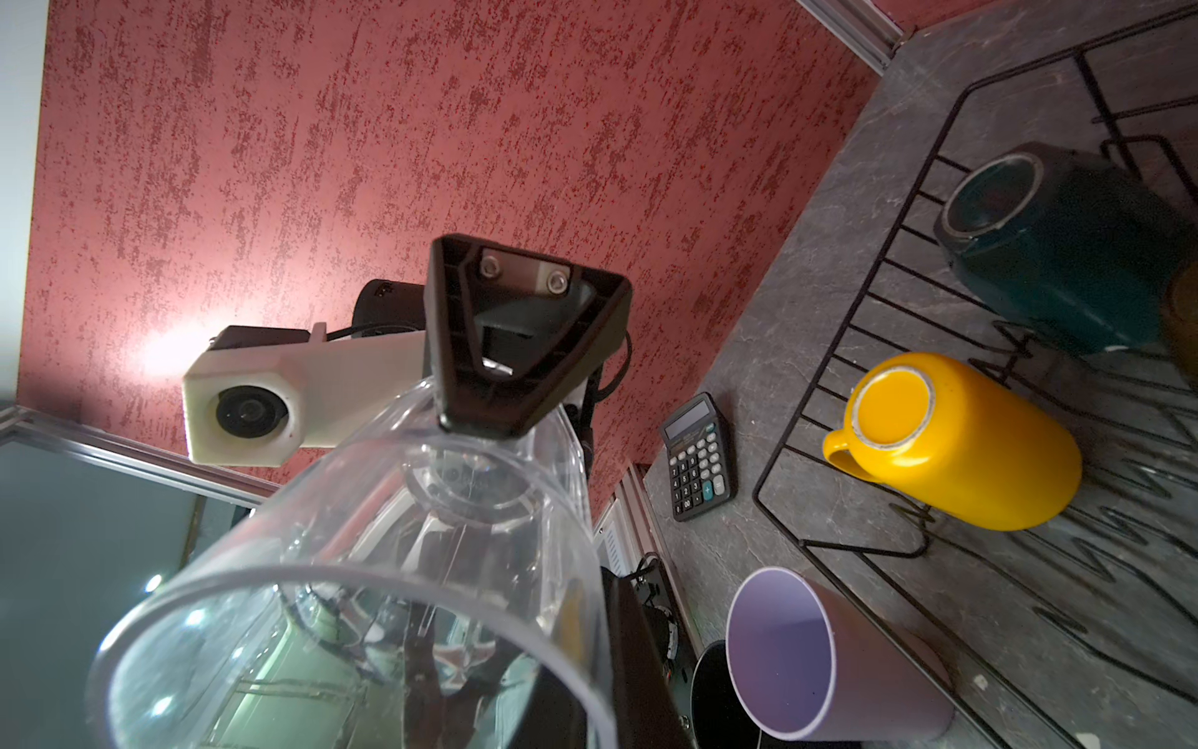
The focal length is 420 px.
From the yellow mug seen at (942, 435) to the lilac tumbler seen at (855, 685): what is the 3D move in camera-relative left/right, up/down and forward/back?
left 44 millimetres; down 131 millimetres; forward 6 millimetres
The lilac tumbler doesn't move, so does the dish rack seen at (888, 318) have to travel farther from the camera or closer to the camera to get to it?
closer
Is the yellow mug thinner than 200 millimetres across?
yes
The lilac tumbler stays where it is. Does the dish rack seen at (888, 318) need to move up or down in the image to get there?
down
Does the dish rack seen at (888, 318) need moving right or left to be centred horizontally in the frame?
left
